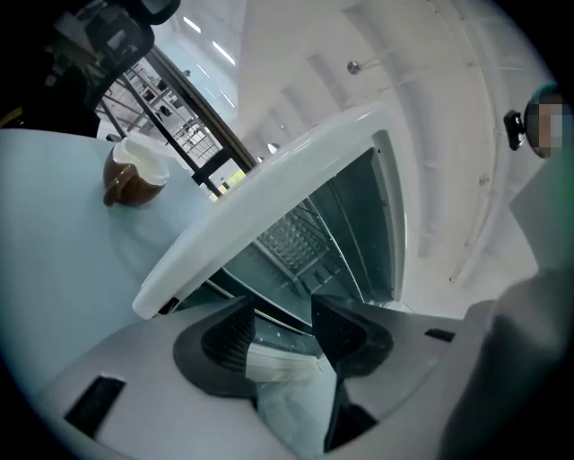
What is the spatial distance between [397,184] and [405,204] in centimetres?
2.7

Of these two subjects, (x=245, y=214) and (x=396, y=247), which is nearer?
(x=245, y=214)

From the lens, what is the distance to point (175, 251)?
0.065m

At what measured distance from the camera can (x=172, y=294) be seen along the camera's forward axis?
0.233ft

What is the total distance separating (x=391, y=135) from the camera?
7.5 centimetres

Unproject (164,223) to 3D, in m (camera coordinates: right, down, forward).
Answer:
(-0.216, -0.013, 0.196)

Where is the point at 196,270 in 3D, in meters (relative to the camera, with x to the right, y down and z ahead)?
(-0.052, 0.024, 0.070)

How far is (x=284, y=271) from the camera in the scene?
0.419 metres

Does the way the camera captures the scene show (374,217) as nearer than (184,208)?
Yes

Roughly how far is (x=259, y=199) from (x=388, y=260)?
0.668 feet

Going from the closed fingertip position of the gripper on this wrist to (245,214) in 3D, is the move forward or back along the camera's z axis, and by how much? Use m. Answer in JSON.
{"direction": "back", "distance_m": 0.043}

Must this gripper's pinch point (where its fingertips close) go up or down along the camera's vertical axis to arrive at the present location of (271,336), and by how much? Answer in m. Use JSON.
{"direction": "down", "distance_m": 0.125}

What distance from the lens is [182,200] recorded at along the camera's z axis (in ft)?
1.003

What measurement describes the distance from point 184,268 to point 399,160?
0.173 metres

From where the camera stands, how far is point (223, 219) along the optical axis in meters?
0.064

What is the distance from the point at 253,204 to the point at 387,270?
23.8cm

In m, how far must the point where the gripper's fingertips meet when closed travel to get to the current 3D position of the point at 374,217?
0.121

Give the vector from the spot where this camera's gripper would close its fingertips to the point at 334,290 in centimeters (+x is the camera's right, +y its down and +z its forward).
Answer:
(12.7, 11.1, 23.2)

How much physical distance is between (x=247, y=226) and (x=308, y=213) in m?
0.302

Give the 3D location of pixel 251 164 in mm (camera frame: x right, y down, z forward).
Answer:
(-159, -308, 594)

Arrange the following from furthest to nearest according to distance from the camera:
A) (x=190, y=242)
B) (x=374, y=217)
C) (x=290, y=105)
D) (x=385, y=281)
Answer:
(x=290, y=105), (x=385, y=281), (x=374, y=217), (x=190, y=242)

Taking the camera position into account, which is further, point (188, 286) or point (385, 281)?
point (385, 281)

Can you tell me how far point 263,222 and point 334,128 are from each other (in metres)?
0.068

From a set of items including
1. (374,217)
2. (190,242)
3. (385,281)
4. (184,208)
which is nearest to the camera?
(190,242)

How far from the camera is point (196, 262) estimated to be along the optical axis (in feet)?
0.222

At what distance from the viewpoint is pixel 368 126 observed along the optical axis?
0.069 metres

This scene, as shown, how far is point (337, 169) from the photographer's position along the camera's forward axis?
78 millimetres
